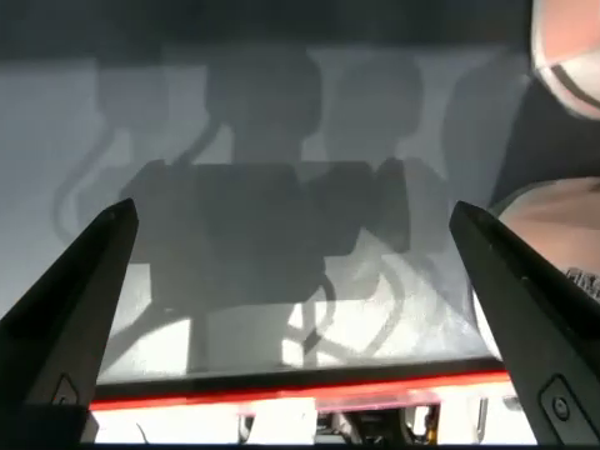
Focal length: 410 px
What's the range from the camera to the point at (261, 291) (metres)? Approximately 0.167 m
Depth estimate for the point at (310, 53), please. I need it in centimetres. Approximately 16.5 cm
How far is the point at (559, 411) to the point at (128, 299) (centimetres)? Approximately 14.2 cm
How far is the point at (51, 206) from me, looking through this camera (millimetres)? Approximately 151 mm
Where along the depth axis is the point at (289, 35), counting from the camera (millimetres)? Approximately 163 mm
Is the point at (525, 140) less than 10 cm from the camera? No
